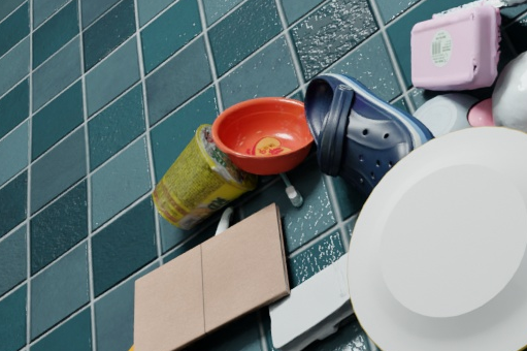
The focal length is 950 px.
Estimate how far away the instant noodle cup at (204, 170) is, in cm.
116.4
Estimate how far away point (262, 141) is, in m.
1.105
